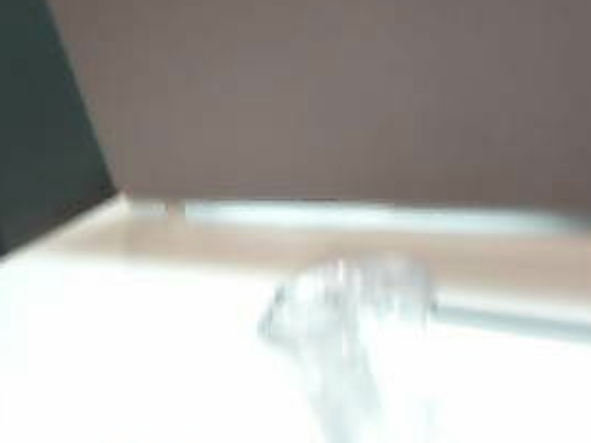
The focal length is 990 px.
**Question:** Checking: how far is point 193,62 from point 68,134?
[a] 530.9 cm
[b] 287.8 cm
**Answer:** b

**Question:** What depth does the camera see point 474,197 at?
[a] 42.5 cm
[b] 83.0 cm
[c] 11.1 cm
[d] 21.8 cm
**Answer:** b

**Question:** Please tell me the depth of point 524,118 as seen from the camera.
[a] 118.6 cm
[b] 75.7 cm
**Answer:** b

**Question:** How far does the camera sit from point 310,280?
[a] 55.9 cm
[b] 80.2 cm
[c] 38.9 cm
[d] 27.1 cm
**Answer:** a

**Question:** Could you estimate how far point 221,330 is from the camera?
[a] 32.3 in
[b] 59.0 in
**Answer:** a

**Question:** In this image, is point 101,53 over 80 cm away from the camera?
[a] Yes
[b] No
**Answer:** a

